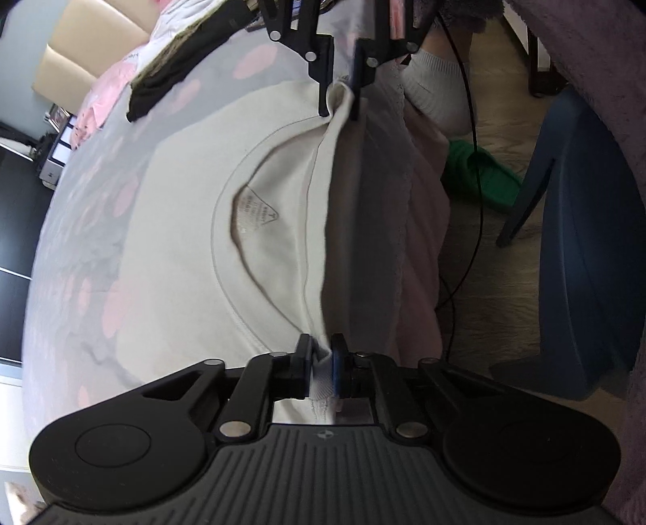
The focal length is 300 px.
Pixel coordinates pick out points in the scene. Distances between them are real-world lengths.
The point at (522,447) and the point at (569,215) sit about 14.7 centimeters from each other.
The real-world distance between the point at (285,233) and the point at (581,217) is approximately 17.9 centimeters.
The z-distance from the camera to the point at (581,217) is 12.1 centimeters.
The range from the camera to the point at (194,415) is 6.4 centimeters.
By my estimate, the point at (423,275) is 30.8 centimeters from the camera.
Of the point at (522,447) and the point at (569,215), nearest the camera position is the point at (522,447).
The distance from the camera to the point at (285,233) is 18.5 centimeters.
